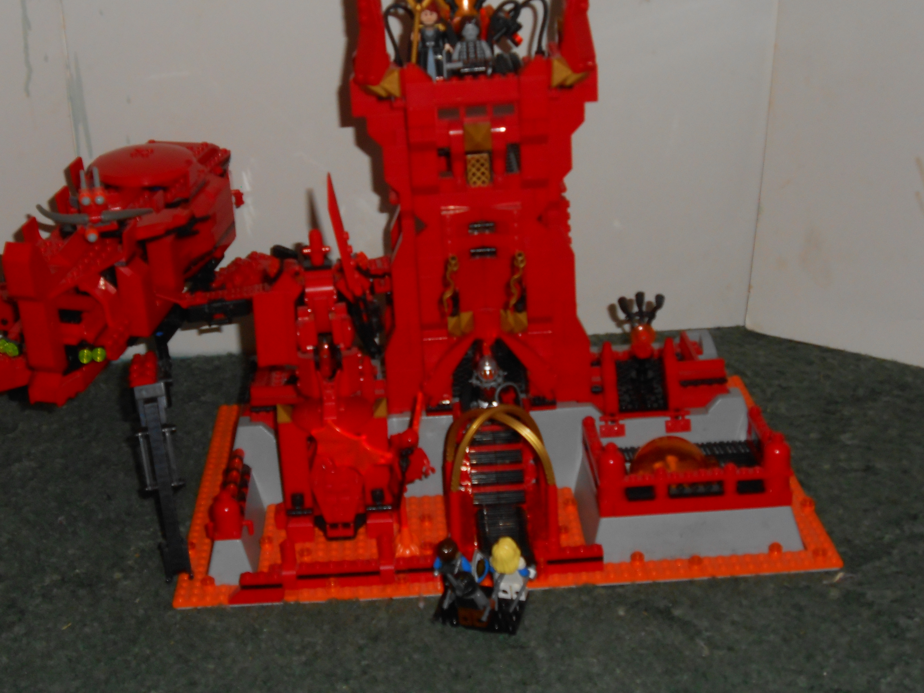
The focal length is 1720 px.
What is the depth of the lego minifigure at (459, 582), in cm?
95.9
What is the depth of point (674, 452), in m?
1.020
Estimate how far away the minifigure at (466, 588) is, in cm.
95.9
